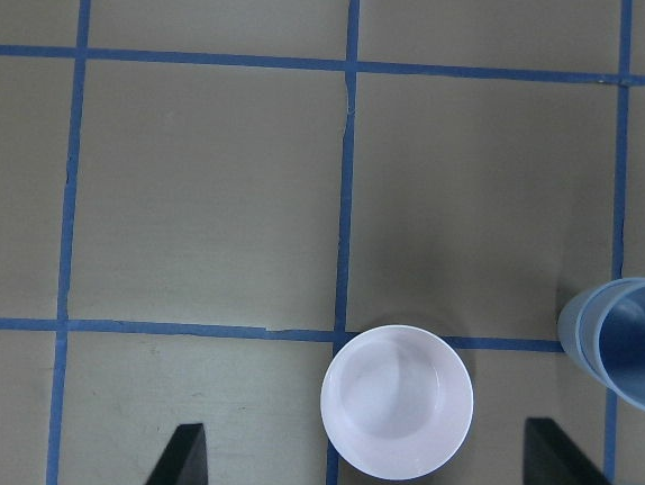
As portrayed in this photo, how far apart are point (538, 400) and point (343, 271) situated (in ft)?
0.662

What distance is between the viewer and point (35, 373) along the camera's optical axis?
1.460 feet

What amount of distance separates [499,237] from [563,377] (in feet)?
0.435

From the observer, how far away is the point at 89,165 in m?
0.453

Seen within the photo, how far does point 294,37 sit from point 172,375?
1.024 ft

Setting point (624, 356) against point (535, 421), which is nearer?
point (535, 421)

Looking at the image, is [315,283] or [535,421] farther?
[315,283]

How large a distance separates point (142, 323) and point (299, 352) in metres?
0.138

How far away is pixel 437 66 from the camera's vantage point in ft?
1.506

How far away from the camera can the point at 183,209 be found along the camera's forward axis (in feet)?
1.485

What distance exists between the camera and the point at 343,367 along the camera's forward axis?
0.441m

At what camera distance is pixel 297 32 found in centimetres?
46.0

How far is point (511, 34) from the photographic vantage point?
462mm

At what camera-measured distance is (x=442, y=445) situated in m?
0.414

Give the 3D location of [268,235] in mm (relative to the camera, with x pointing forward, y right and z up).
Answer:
(452, -47, 6)

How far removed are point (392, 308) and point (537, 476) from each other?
0.315 meters

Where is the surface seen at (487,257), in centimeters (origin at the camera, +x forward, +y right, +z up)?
(45.4, 14.3, -1.3)

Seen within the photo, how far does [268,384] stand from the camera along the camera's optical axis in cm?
44.7

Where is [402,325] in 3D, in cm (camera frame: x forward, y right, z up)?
(40.8, 6.3, -6.5)

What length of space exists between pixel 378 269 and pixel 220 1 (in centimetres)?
27.3

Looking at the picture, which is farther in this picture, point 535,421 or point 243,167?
point 243,167
